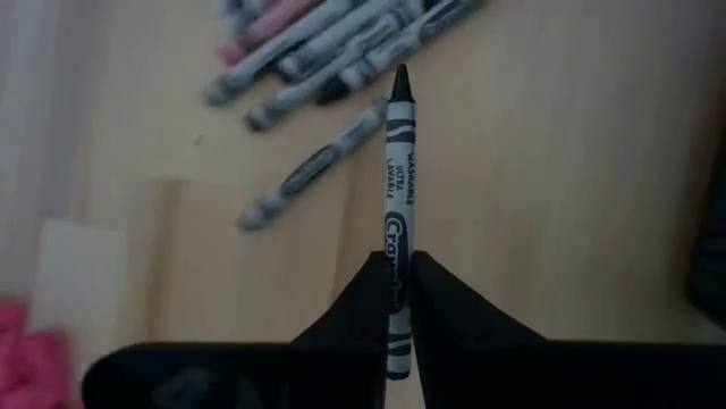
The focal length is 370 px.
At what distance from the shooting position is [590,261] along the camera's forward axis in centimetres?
13.8

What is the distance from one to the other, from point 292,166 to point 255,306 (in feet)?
0.192

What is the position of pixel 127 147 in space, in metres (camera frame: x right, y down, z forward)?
(-0.100, -0.025, 0.153)

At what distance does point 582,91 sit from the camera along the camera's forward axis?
0.137 meters

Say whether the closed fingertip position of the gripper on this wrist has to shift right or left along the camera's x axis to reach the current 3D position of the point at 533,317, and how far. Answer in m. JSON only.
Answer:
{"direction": "right", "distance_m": 0.054}

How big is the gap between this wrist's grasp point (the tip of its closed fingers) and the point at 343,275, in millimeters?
42

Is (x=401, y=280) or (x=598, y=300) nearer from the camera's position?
(x=401, y=280)

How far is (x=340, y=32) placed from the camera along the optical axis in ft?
0.453

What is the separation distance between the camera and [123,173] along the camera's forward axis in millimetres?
153

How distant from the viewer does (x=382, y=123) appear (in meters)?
0.144

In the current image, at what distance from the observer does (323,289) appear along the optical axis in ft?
0.482

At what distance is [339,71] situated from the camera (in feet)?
0.457

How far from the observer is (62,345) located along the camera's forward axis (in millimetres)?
157

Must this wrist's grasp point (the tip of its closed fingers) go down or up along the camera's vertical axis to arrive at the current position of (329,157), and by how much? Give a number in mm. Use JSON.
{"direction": "up", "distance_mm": 39}

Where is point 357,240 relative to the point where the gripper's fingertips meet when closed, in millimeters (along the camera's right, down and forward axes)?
(-13, -6, 36)

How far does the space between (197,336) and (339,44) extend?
13.1cm

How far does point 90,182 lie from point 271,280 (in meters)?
0.089

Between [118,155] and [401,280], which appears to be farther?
[118,155]

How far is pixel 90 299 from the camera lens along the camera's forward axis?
6.13 inches

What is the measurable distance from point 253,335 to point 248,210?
0.168 ft

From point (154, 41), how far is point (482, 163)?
0.143 metres

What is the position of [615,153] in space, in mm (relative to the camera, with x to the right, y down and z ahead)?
(94, -20, 136)

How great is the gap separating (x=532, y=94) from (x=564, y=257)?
0.063 meters

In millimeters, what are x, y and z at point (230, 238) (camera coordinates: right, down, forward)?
(-55, 12, 150)
